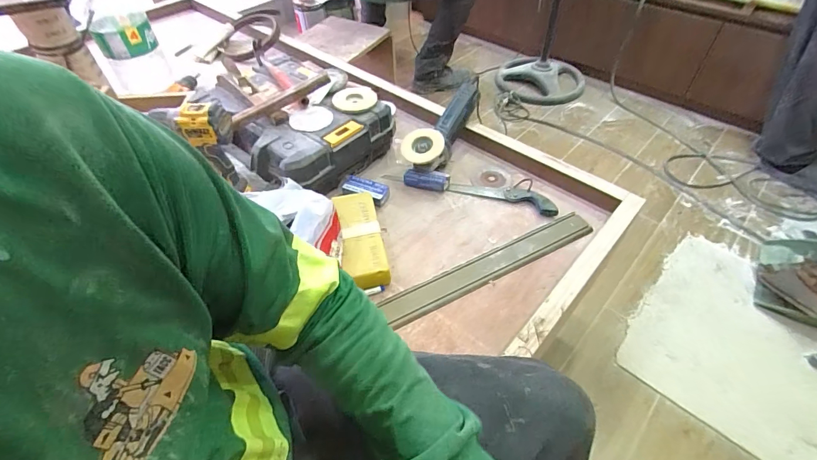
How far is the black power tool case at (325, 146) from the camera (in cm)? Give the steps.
Endpoints: (255, 173), (391, 109)
Real size ≈ 34.4 cm
Size in the image = √((391 - 255)² + (173 - 109)²) = 150 px
Focal length ≈ 400 px
Distance = focal length × real size / size in the image = 400 × 34.4 / 150 = 91.7 cm
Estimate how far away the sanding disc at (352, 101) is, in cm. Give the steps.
Endpoints: (331, 102), (378, 97)
Real size ≈ 11.0 cm
Size in the image = √((378 - 331)² + (102 - 97)²) = 47 px
Distance = focal length × real size / size in the image = 400 × 11.0 / 47 = 93.6 cm
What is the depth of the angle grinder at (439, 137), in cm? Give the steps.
Endpoints: (400, 153), (478, 80)
Real size ≈ 26.1 cm
Size in the image = √((478 - 400)² + (153 - 80)²) = 107 px
Distance = focal length × real size / size in the image = 400 × 26.1 / 107 = 97.6 cm
